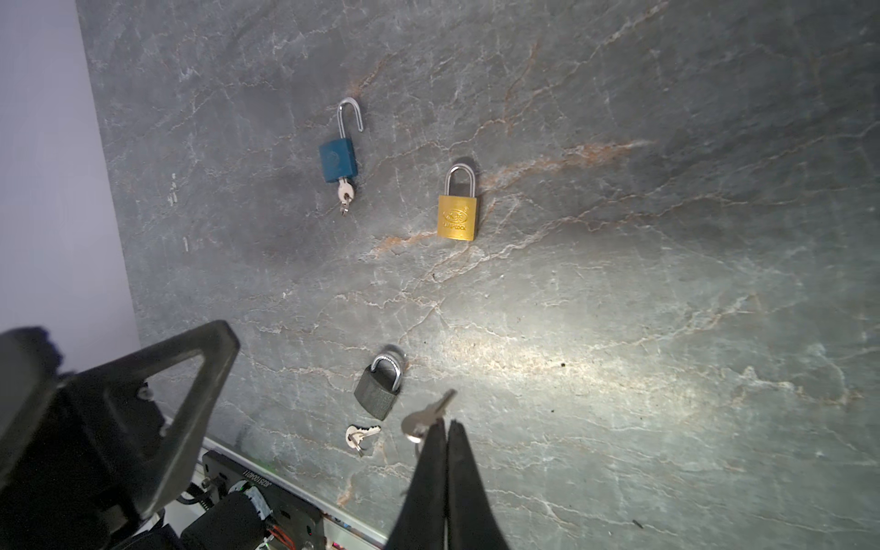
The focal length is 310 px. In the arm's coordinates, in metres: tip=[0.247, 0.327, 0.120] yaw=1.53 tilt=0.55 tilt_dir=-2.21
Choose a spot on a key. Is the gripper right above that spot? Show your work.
Key: pixel (420, 420)
Spot straight below the gripper: (521, 323)
Gap right in the image ≈ -0.076 m
Gap up in the image ≈ -0.085 m
Image right, in the arm's axes = (cos(yaw), sin(yaw)) = (cos(1.53), sin(1.53)) = (0.041, 0.999)
Image up, in the arm's axes = (-sin(yaw), cos(yaw)) = (-0.999, 0.041)
Move = gap right * image right + gap up * image up = -0.076 * (0.041, 0.999) + (-0.085) * (-0.999, 0.041) = (0.082, -0.079) m
Target = tip + move = (0.247, 0.327) + (0.082, -0.079) = (0.329, 0.248) m
Distance to move = sqrt(0.082^2 + (-0.079)^2) = 0.114 m
Lined up (within 0.02 m)? 0.114 >= 0.02, so no
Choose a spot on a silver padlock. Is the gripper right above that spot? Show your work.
Silver padlock: pixel (377, 390)
Spot straight below the gripper: (521, 323)
Gap right in the image ≈ -0.104 m
Gap up in the image ≈ -0.061 m
Image right, in the arm's axes = (cos(yaw), sin(yaw)) = (cos(1.53), sin(1.53)) = (0.041, 0.999)
Image up, in the arm's axes = (-sin(yaw), cos(yaw)) = (-0.999, 0.041)
Move = gap right * image right + gap up * image up = -0.104 * (0.041, 0.999) + (-0.061) * (-0.999, 0.041) = (0.057, -0.106) m
Target = tip + move = (0.247, 0.327) + (0.057, -0.106) = (0.304, 0.221) m
Distance to move = sqrt(0.057^2 + (-0.106)^2) = 0.120 m
Lined up (within 0.02 m)? 0.120 >= 0.02, so no
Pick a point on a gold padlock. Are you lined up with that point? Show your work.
Gold padlock: pixel (456, 212)
Spot straight below the gripper: (521, 323)
Gap right in the image ≈ -0.039 m
Gap up in the image ≈ 0.063 m
Image right, in the arm's axes = (cos(yaw), sin(yaw)) = (cos(1.53), sin(1.53)) = (0.041, 0.999)
Image up, in the arm's axes = (-sin(yaw), cos(yaw)) = (-0.999, 0.041)
Move = gap right * image right + gap up * image up = -0.039 * (0.041, 0.999) + 0.063 * (-0.999, 0.041) = (-0.065, -0.036) m
Target = tip + move = (0.247, 0.327) + (-0.065, -0.036) = (0.182, 0.291) m
Distance to move = sqrt((-0.065)^2 + (-0.036)^2) = 0.074 m
Lined up (within 0.02 m)? 0.074 >= 0.02, so no
